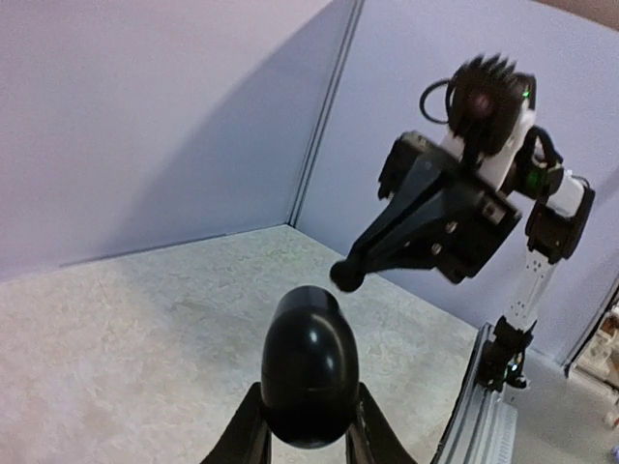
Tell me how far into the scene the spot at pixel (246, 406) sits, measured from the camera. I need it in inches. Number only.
3.0
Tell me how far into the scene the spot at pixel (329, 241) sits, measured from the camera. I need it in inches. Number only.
43.6
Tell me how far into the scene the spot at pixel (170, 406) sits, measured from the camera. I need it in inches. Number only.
14.5
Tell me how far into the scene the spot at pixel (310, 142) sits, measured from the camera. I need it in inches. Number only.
42.4
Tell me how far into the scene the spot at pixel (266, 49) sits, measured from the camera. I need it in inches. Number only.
29.5
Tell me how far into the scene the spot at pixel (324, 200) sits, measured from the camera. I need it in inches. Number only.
43.5
